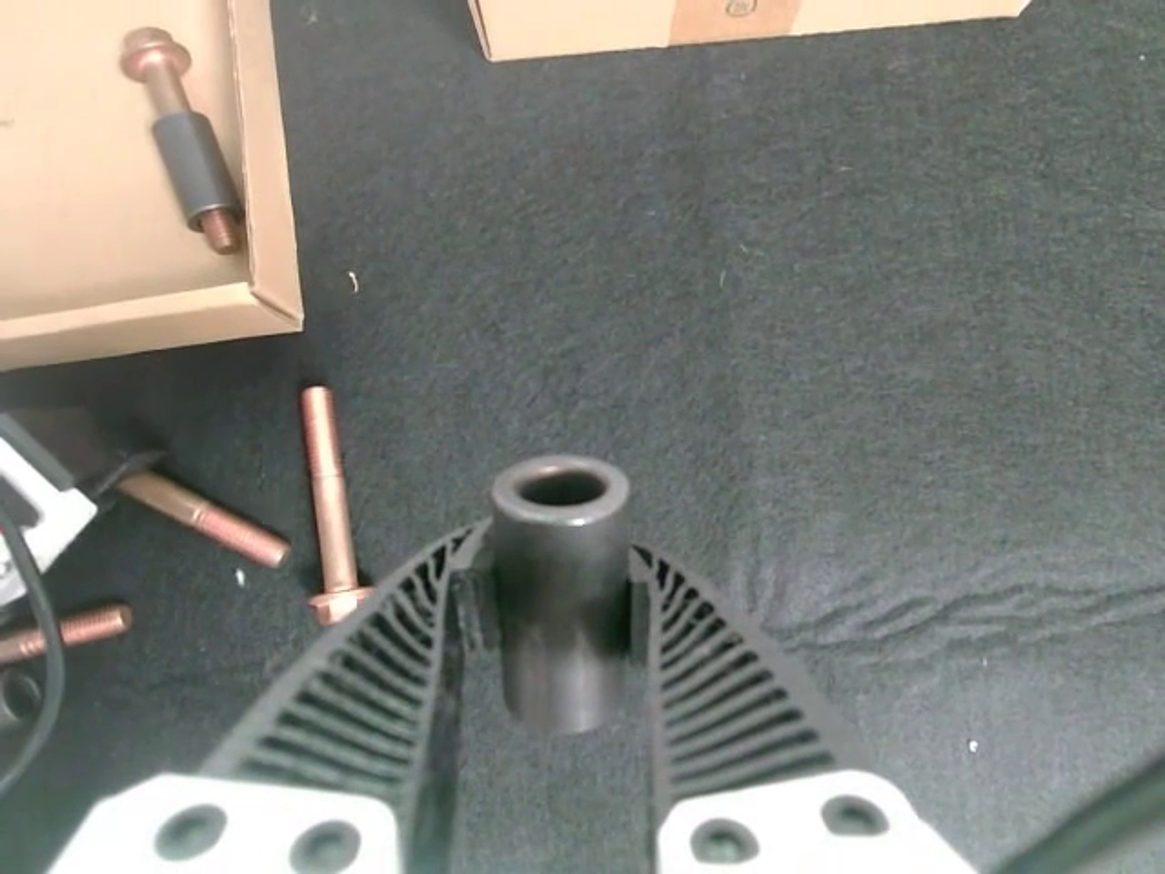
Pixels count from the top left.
Tell me if the sleeve at (563, 610) would slide into a 36 millimetres opening without touching the sides. Answer in JSON.
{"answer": true}

How long is the sleeve at (563, 610) in reality? Use millimeters. Answer in JSON.
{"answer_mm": 43}

